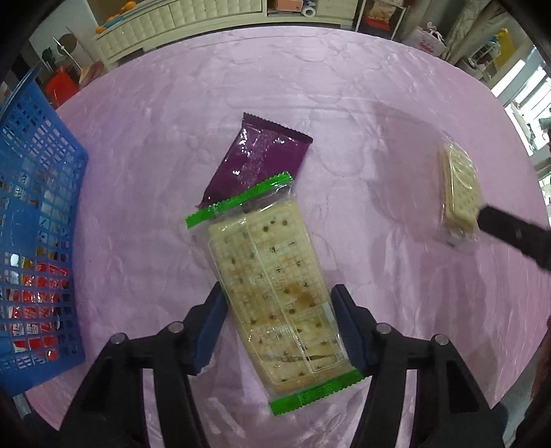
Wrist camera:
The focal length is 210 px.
### i need the depth for the purple snack packet @ (257, 159)
In centimetres, please.
About 12.2 centimeters.

### i need the depth for the green-edged cracker pack @ (276, 286)
In centimetres, please.
About 10.3 centimeters.

### i need the depth for the spot at pixel (322, 352)
In centimetres, please.
About 9.9 centimeters.

### i need the depth for the spot at pixel (358, 227)
In centimetres, please.
About 11.8 centimeters.

### i need the depth for the spot at pixel (236, 246)
In centimetres, please.
About 10.6 centimeters.

### i need the depth for the spot at pixel (149, 261)
In centimetres, please.
About 10.9 centimeters.

### Which of the spot at pixel (326, 101) and the spot at pixel (230, 199) is the camera farther from?
The spot at pixel (326, 101).

### I'd like the distance from the camera to the spot at pixel (158, 157). In centimetres, please.
About 12.6 centimeters.

